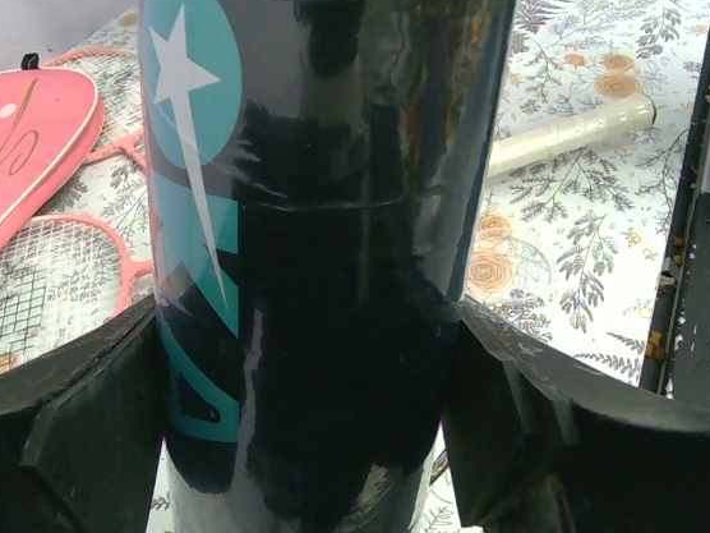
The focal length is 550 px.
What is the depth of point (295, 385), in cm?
9.3
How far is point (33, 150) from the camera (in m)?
0.506
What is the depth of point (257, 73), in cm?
7.5
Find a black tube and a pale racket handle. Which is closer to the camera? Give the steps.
Black tube: at (327, 22), depth ~ 7.0 cm
Pale racket handle: at (627, 116), depth ~ 42.5 cm
Comparison: 7.0 < 42.5
Answer: black tube
